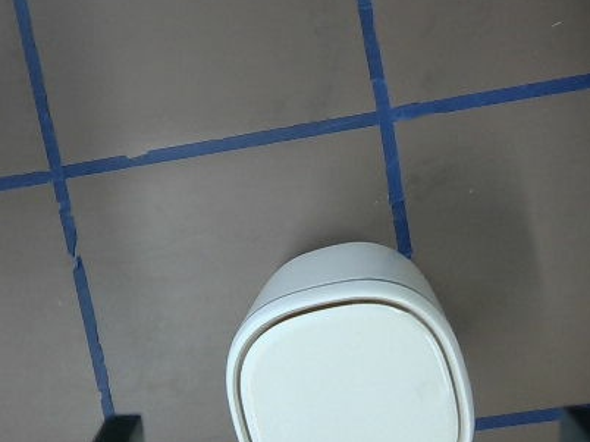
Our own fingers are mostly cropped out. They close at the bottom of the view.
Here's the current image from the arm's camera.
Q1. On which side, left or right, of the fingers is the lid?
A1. right

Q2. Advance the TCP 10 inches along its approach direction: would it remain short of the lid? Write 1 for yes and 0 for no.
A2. 0

